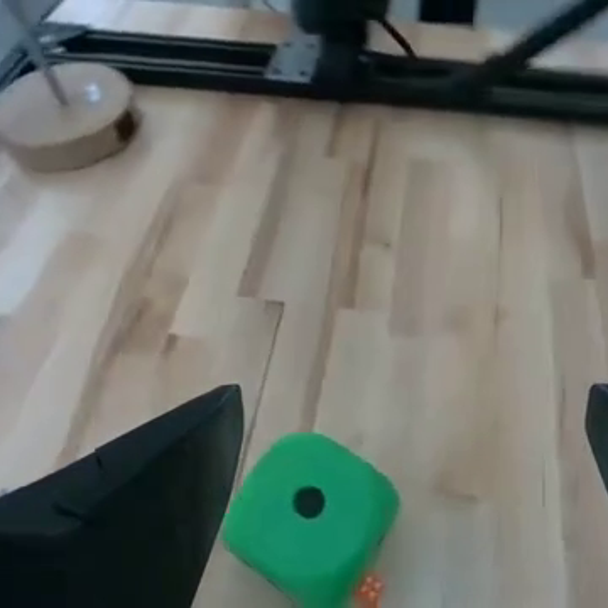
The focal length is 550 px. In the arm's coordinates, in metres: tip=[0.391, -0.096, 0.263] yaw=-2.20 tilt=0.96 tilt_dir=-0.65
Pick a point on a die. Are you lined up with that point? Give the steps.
Die: pixel (311, 517)
Going straight down, the gripper lands at: (374, 595)
Gap right in the picture ≈ -0.036 m
Gap up in the picture ≈ 0.027 m
Picture right, in the arm's axes = (cos(yaw), sin(yaw)) = (cos(-2.20), sin(-2.20)) = (-0.589, -0.808)
Picture up, in the arm's axes = (-sin(yaw), cos(yaw)) = (0.808, -0.589)
Move = gap right * picture right + gap up * picture up = -0.036 * (-0.589, -0.808) + 0.027 * (0.808, -0.589) = (0.043, 0.013) m
New position = tip + move = (0.391, -0.096) + (0.043, 0.013) = (0.434, -0.083) m
Distance to move = sqrt(0.043^2 + 0.013^2) = 0.045 m
Lined up (within 0.02 m)? 0.045 >= 0.02, so no
